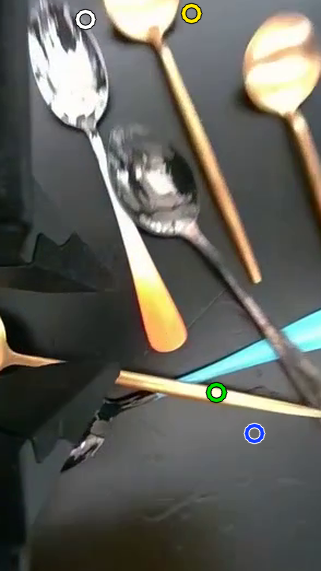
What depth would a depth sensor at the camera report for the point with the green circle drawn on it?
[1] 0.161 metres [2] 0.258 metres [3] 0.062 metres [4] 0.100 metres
[1] 0.161 metres
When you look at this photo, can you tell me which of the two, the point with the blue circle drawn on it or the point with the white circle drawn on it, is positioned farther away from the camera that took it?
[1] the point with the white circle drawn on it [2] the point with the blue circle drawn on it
[1] the point with the white circle drawn on it
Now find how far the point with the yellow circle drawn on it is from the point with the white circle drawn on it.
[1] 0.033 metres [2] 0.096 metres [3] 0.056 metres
[3] 0.056 metres
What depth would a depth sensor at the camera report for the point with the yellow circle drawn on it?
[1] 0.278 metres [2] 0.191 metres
[2] 0.191 metres
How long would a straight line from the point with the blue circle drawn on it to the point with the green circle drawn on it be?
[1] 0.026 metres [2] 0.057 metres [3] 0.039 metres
[1] 0.026 metres
